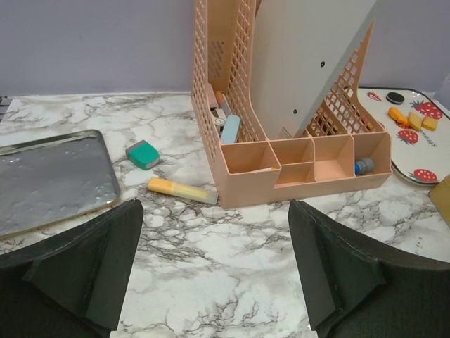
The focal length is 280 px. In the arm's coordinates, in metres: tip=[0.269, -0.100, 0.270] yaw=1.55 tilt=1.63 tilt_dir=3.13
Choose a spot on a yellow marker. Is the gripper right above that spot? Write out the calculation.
Yellow marker: pixel (157, 184)
Going straight down, the gripper lands at: (196, 332)
Gap right in the picture ≈ -0.081 m
Gap up in the picture ≈ 0.209 m
Picture right, in the arm's axes = (cos(yaw), sin(yaw)) = (cos(1.55), sin(1.55)) = (0.021, 1.000)
Picture up, in the arm's axes = (-sin(yaw), cos(yaw)) = (-1.000, 0.021)
Move = gap right * picture right + gap up * picture up = -0.081 * (0.021, 1.000) + 0.209 * (-1.000, 0.021) = (-0.211, -0.077) m
Target = tip + move = (0.269, -0.100) + (-0.211, -0.077) = (0.058, -0.177) m
Distance to move = sqrt((-0.211)^2 + (-0.077)^2) = 0.225 m
Lined up (within 0.02 m)? 0.225 >= 0.02, so no
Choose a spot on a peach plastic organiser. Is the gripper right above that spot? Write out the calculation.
Peach plastic organiser: pixel (313, 165)
Going straight down, the gripper lands at: (196, 332)
Gap right in the picture ≈ 0.179 m
Gap up in the picture ≈ 0.244 m
Picture right, in the arm's axes = (cos(yaw), sin(yaw)) = (cos(1.55), sin(1.55)) = (0.021, 1.000)
Picture up, in the arm's axes = (-sin(yaw), cos(yaw)) = (-1.000, 0.021)
Move = gap right * picture right + gap up * picture up = 0.179 * (0.021, 1.000) + 0.244 * (-1.000, 0.021) = (-0.240, 0.184) m
Target = tip + move = (0.269, -0.100) + (-0.240, 0.184) = (0.029, 0.084) m
Distance to move = sqrt((-0.240)^2 + 0.184^2) = 0.302 m
Lined up (within 0.02 m)? 0.302 >= 0.02, so no
